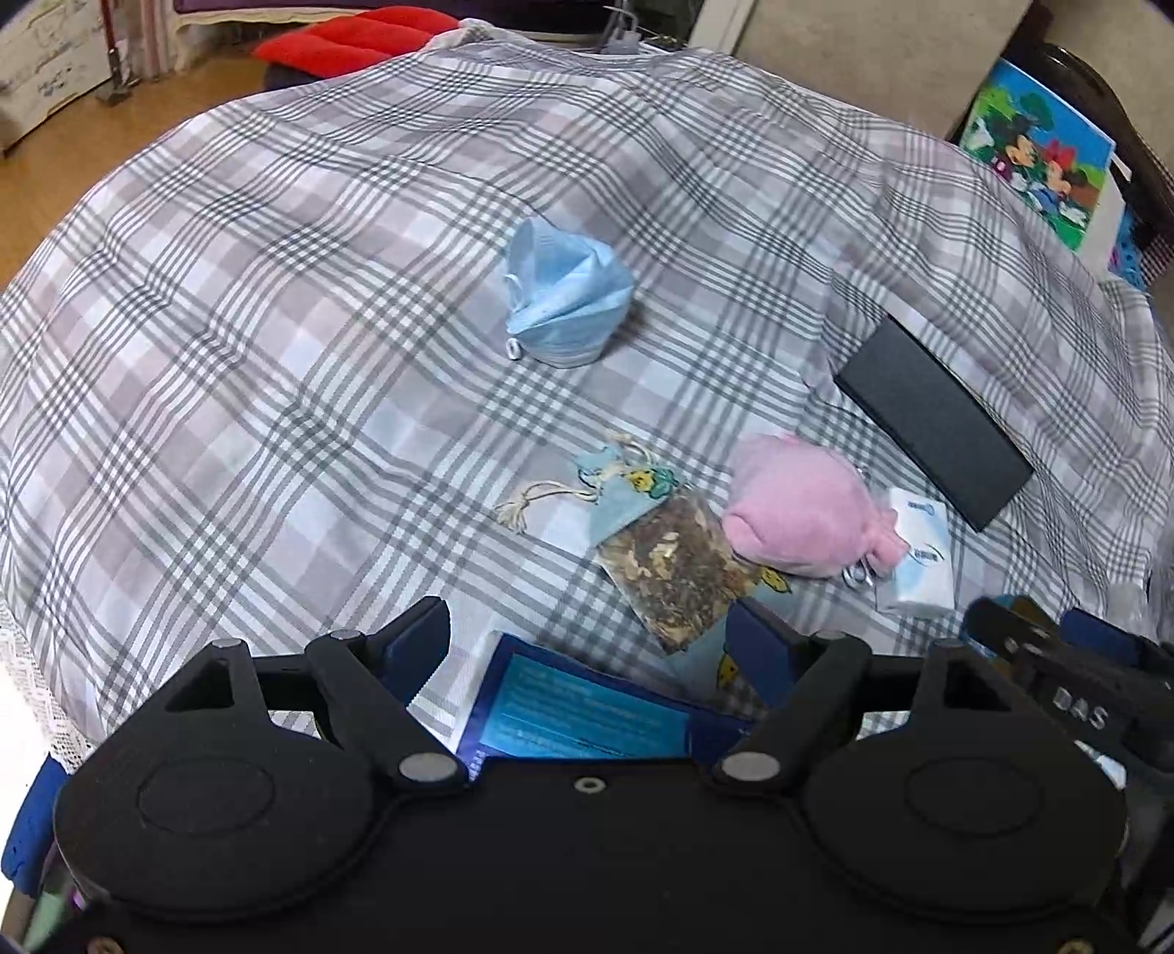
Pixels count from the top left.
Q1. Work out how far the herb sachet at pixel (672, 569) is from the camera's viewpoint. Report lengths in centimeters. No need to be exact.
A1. about 25 centimeters

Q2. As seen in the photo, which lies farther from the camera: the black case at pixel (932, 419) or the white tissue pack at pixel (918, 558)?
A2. the black case

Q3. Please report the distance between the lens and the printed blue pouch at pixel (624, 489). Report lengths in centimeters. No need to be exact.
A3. about 26 centimeters

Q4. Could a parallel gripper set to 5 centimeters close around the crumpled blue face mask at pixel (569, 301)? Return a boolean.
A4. false

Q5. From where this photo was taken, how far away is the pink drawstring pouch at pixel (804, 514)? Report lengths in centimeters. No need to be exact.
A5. about 26 centimeters

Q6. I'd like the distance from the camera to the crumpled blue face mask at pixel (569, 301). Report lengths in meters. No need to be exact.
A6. about 0.30 meters

